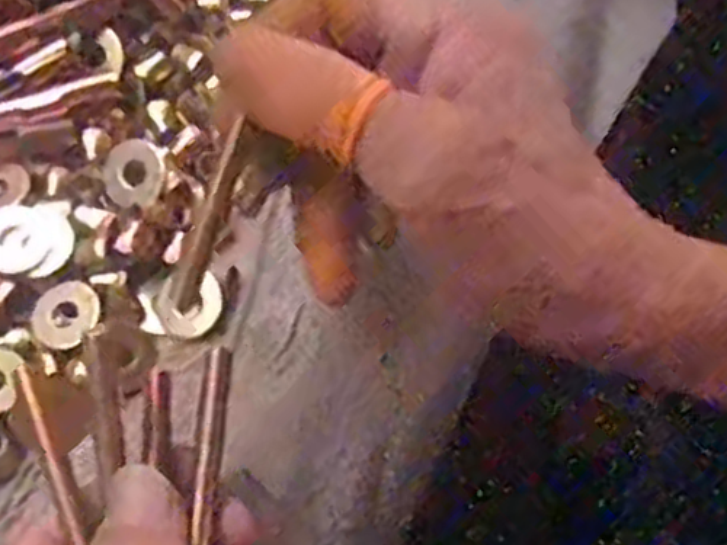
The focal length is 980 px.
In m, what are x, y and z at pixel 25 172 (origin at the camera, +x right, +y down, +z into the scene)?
(-0.102, -0.030, 0.313)

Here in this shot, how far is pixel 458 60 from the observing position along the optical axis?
222mm

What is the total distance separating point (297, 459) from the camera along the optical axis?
284mm

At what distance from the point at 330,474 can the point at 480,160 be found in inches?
4.54

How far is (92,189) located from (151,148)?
2.2cm

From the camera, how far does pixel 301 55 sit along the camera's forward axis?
22.7 centimetres

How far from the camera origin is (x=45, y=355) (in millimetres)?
295

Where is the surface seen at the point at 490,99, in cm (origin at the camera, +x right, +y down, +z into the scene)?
(2.9, -3.9, 22.0)

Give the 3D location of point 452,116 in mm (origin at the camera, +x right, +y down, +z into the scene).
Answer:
(20, -34, 216)

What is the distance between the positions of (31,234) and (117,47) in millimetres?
75

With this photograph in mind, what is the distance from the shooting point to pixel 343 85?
0.725ft

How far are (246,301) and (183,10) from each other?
0.353 feet

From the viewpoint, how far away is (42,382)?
292 millimetres

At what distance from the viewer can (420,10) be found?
8.94 inches

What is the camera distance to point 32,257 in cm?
29.9

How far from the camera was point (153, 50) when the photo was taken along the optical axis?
0.337 meters

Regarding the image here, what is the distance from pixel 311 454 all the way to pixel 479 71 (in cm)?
12.5
